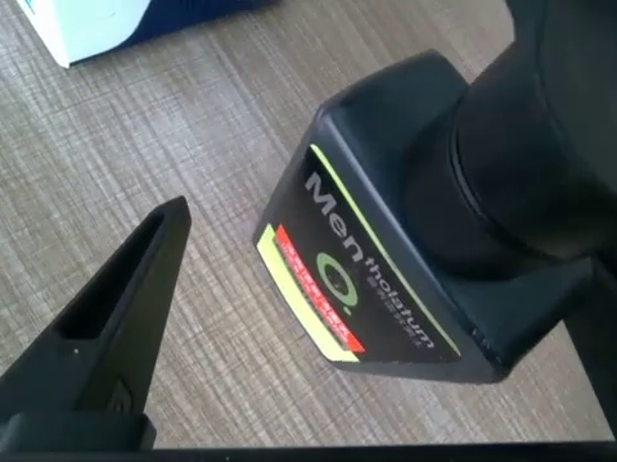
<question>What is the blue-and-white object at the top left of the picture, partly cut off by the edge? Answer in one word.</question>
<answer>Box</answer>
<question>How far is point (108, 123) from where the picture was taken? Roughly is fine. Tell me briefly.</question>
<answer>16 centimeters, roughly.</answer>
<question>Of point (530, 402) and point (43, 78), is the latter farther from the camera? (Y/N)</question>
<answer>N.</answer>
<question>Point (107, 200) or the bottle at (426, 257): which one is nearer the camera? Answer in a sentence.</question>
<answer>The bottle at (426, 257) is nearer the lens.</answer>
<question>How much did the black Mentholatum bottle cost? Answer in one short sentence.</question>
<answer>The photo doesn't show what the bottle cost, so I can't tell.</answer>
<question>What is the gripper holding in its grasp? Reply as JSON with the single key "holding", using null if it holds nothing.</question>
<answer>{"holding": null}</answer>
